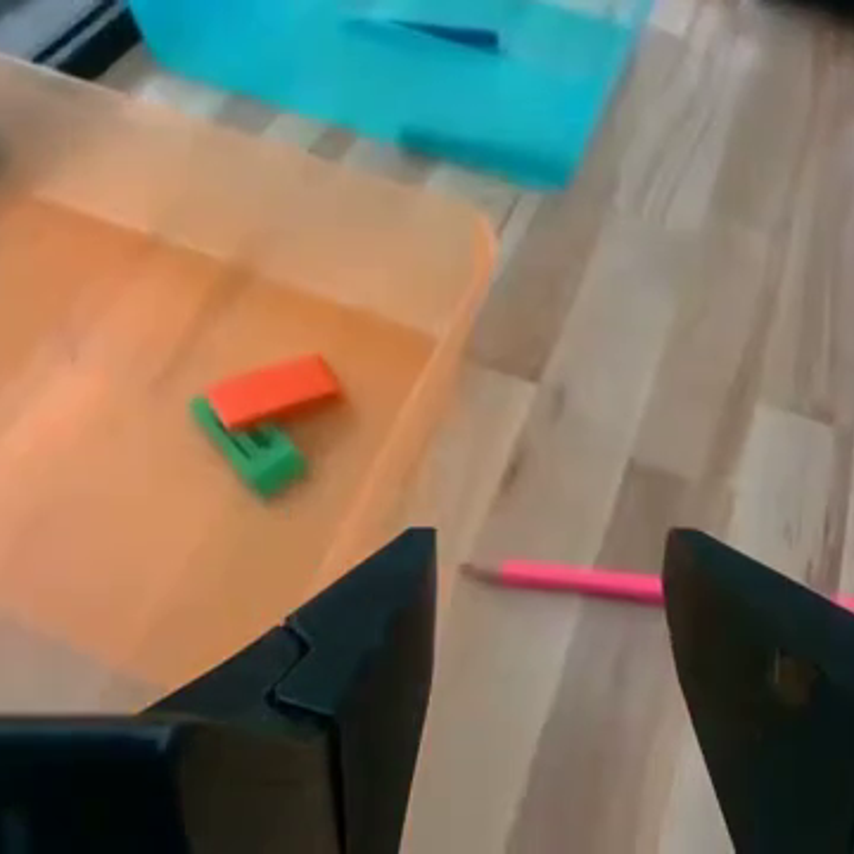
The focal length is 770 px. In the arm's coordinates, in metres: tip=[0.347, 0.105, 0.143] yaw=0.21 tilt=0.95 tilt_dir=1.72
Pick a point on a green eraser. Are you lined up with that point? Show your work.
Green eraser: pixel (264, 459)
Spot straight below the gripper: (488, 777)
Error right in the picture ≈ -0.083 m
Error up in the picture ≈ 0.105 m
Picture right, in the arm's axes = (cos(yaw), sin(yaw)) = (cos(0.21), sin(0.21)) = (0.978, 0.208)
Picture up, in the arm's axes = (-sin(yaw), cos(yaw)) = (-0.208, 0.978)
Move = error right × picture right + error up × picture up = -0.083 × (0.978, 0.208) + 0.105 × (-0.208, 0.978) = (-0.103, 0.085) m
New position = tip + move = (0.347, 0.105) + (-0.103, 0.085) = (0.244, 0.190) m
Distance to move = √((-0.103)² + 0.085²) = 0.134 m
Lined up (within 0.02 m)? 0.134 ≥ 0.02, so no
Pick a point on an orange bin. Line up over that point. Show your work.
Orange bin: pixel (32, 252)
Spot straight below the gripper: (488, 777)
Error right in the picture ≈ -0.202 m
Error up in the picture ≈ 0.208 m
Picture right, in the arm's axes = (cos(yaw), sin(yaw)) = (cos(0.21), sin(0.21)) = (0.978, 0.208)
Picture up, in the arm's axes = (-sin(yaw), cos(yaw)) = (-0.208, 0.978)
Move = error right × picture right + error up × picture up = -0.202 × (0.978, 0.208) + 0.208 × (-0.208, 0.978) = (-0.241, 0.161) m
New position = tip + move = (0.347, 0.105) + (-0.241, 0.161) = (0.106, 0.266) m
Distance to move = √((-0.241)² + 0.161²) = 0.290 m
Lined up before moving (within 0.02 m)? 0.290 ≥ 0.02, so no
